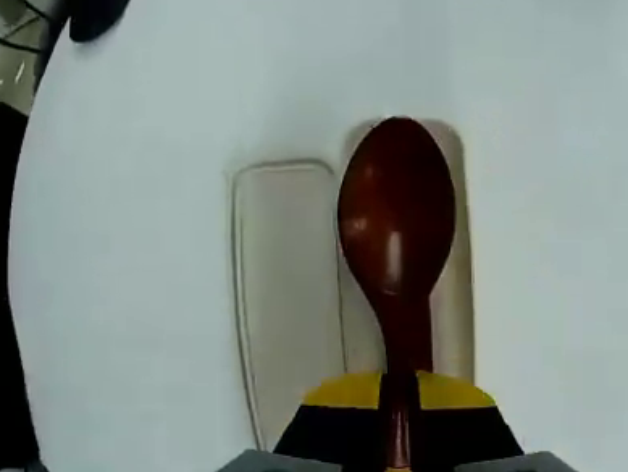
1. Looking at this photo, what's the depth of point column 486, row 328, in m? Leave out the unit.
0.144
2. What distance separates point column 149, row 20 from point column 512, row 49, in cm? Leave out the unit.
25.1
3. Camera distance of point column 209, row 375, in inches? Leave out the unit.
6.4
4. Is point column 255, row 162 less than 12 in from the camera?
Yes
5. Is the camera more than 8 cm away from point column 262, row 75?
Yes
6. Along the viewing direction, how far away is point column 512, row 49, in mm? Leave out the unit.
155
